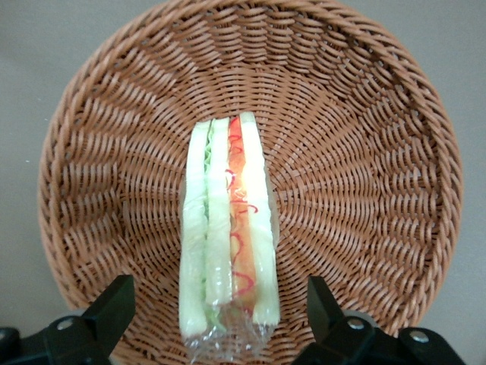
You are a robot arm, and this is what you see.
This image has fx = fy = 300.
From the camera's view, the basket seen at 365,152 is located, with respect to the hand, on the right.
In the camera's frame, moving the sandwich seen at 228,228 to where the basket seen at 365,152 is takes 10.9 centimeters to the right, 5.0 centimeters up and 9.4 centimeters forward.
